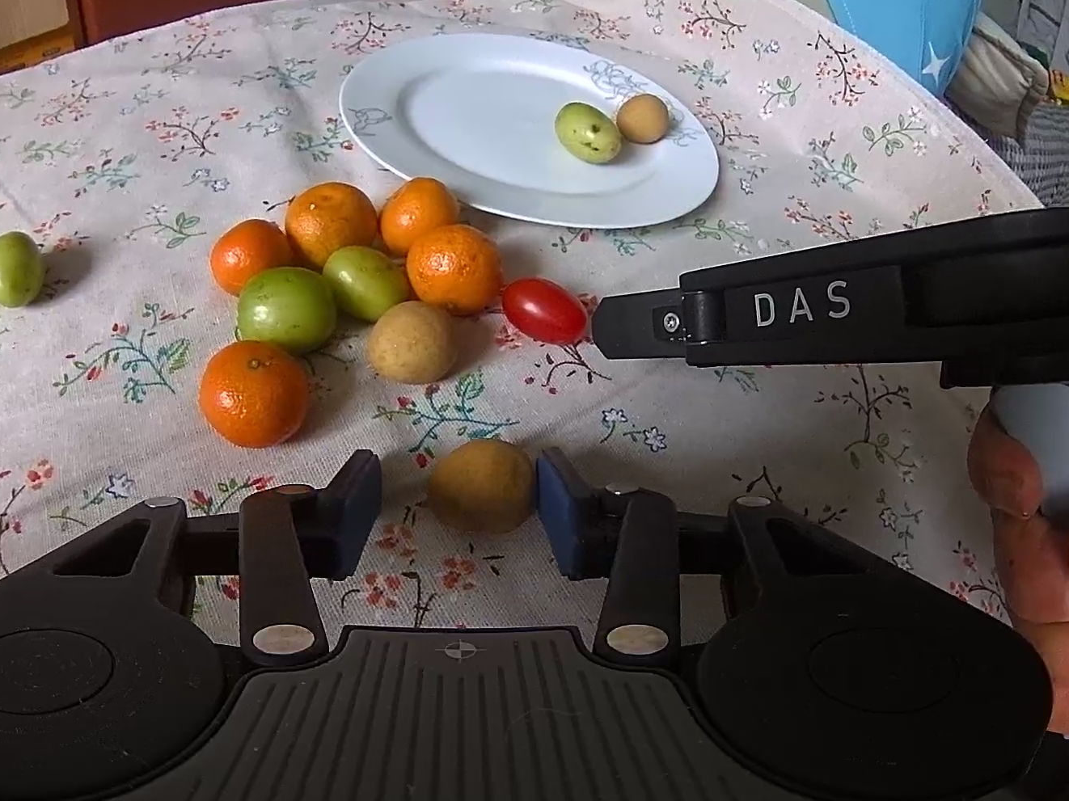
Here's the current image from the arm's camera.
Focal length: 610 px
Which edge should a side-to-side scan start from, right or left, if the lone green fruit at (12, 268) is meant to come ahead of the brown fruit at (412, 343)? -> Left
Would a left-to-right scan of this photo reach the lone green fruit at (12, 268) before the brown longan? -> Yes
